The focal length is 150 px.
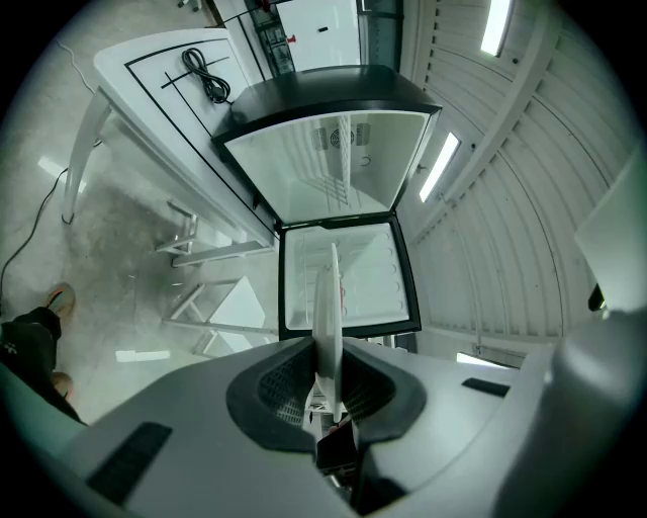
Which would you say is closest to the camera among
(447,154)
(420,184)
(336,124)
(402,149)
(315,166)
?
(402,149)

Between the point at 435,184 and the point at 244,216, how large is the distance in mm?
2524

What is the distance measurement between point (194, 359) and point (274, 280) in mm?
1563

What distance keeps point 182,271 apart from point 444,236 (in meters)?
3.473

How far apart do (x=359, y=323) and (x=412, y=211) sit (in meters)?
3.679

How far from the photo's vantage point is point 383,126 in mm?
380

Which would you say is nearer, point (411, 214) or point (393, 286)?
point (393, 286)

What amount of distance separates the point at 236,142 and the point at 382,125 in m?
0.438

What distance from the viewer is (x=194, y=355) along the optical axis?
79.3 cm

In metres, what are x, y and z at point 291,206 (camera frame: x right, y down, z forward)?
(-0.126, -0.220, 0.610)

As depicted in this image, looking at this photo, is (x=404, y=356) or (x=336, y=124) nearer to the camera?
(x=404, y=356)

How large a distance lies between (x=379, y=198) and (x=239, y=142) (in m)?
0.510

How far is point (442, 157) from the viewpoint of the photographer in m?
1.469

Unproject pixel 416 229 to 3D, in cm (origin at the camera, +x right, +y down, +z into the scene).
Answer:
(215.6, -70.8, 316.7)

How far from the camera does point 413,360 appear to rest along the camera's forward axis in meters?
0.064

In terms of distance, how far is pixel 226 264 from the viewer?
1330 millimetres

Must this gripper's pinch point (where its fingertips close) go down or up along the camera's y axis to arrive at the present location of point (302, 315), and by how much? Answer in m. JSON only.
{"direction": "down", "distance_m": 0.123}

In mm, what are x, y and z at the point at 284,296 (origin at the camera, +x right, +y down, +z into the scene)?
(-121, 120, 479)

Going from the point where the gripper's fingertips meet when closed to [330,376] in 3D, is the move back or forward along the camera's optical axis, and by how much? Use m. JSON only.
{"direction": "back", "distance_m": 0.021}

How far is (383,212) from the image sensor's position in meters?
0.555

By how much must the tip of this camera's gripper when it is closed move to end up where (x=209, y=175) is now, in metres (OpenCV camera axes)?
(-0.263, -0.245, 0.166)

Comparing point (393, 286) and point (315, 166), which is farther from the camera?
point (315, 166)

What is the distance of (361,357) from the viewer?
76 mm

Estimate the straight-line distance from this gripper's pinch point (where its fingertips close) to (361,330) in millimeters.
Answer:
387

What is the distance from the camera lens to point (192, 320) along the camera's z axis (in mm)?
847

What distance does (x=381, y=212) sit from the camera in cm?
55.6

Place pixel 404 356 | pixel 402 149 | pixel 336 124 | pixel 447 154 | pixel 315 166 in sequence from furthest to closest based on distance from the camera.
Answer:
1. pixel 447 154
2. pixel 315 166
3. pixel 336 124
4. pixel 402 149
5. pixel 404 356
